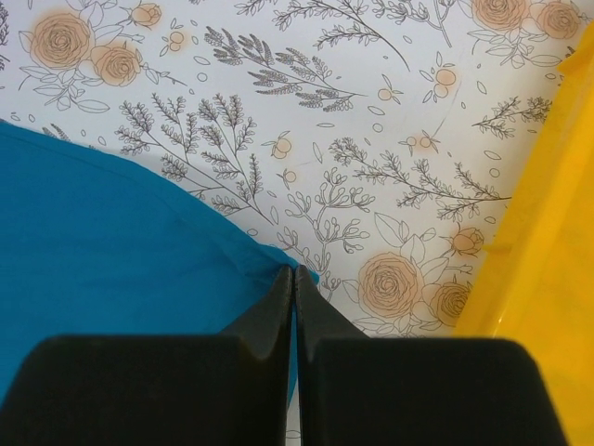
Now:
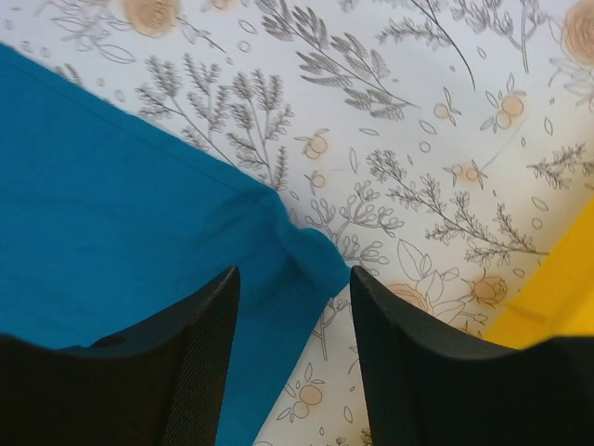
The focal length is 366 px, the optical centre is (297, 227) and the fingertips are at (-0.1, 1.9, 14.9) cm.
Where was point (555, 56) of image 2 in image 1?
[471, 29]
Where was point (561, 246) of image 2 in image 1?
[520, 188]
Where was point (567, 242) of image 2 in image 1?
[524, 182]
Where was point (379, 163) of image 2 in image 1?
[340, 150]
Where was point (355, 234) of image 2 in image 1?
[333, 217]
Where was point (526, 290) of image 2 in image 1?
[500, 233]
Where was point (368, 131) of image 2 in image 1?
[325, 124]
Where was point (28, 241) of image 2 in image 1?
[37, 284]
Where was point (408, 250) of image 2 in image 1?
[385, 221]
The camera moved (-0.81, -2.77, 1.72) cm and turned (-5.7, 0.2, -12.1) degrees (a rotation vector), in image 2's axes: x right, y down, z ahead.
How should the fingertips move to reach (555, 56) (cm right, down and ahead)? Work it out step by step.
In image 1: (471, 29)
Lens distortion: small
Without the rotation = (471, 29) rotated by (5.7, -0.2, 12.1) degrees = (523, 24)
Disparity in x = 523 − 555 = -32 px
Pixels from centre = 523 − 297 = 226 px
Depth = (focal length × move right − pixels from centre × move ahead) ÷ disparity = (366 × (-0.81) − 226 × 1.72) ÷ (-32) = (-296.46 − 388.72) ÷ (-32) = -685.18 ÷ (-32) = 21.4 cm
Right of the camera ≈ 15.3 cm
Down from the camera ≈ -10.1 cm
From the fingertips = (right, down, depth) − fingertips = (15.3, -10.1, 21.4) − (-0.1, 1.9, 14.9) = (15.4, -12.0, 6.5) cm
Is that point where the fingertips would close? no
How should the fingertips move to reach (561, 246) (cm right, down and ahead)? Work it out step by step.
In image 1: (520, 188)
Lens distortion: small
Without the rotation = (520, 188) rotated by (5.7, -0.2, 12.1) degrees = (527, 199)
Disparity in y = 199 − 246 = -47 px
Pixels from centre = 199 − 227 = -28 px
Depth = (focal length × move down − pixels from centre × move ahead) ÷ disparity = (366 × (-2.77) − (-28) × 1.72) ÷ (-47) = (-1013.82 − (-48.16)) ÷ (-47) = -965.66 ÷ (-47) = 20.5 cm
Right of the camera ≈ 15.0 cm
Down from the camera ≈ 1.1 cm
From the fingertips = (right, down, depth) − fingertips = (15.0, 1.1, 20.5) − (-0.1, 1.9, 14.9) = (15.1, -0.8, 5.6) cm
Is that point where the fingertips would close? no
